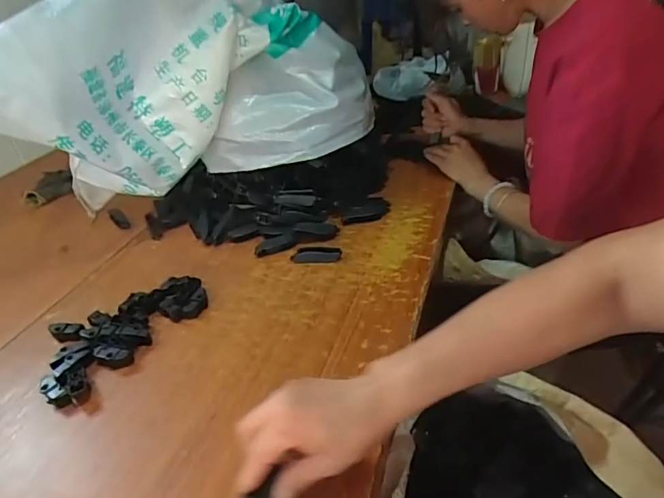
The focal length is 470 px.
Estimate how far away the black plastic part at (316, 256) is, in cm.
69.7
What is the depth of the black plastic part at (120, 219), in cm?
84.6
